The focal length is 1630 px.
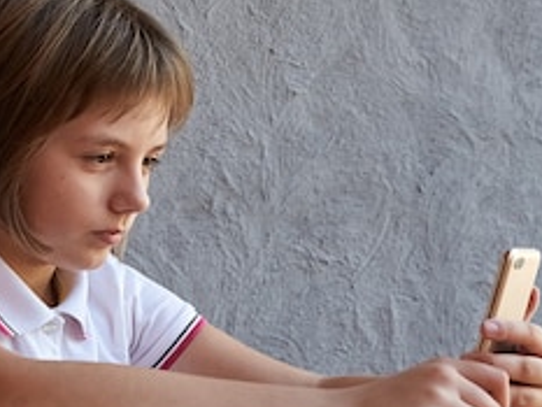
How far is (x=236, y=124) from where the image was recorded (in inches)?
85.1

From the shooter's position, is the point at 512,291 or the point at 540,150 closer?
the point at 512,291

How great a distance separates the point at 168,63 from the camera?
1620mm

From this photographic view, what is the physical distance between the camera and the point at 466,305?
91.5 inches

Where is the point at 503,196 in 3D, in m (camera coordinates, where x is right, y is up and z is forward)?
(0.34, 0.01, 2.37)

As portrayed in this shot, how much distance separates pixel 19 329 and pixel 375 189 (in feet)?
2.68

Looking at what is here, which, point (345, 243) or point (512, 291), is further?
point (345, 243)

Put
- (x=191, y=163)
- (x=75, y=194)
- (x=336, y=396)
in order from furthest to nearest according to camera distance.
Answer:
1. (x=191, y=163)
2. (x=75, y=194)
3. (x=336, y=396)

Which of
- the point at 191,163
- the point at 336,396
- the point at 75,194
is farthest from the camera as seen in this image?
the point at 191,163

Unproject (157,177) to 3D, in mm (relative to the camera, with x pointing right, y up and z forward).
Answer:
(-147, 33, 2102)

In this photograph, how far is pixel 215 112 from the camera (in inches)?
84.5

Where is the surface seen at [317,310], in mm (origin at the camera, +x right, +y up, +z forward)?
(63, -145, 2213)

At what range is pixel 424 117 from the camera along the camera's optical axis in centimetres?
230

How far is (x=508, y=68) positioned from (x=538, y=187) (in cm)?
18

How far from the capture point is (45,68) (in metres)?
1.58

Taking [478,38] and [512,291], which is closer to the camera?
[512,291]

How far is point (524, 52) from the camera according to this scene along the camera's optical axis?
93.9 inches

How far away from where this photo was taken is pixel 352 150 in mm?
2244

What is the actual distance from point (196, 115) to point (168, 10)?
0.46 ft

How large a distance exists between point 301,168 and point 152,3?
0.31 metres

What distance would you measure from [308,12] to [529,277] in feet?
2.89

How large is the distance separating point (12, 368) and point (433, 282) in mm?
1131

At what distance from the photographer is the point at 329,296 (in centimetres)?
222
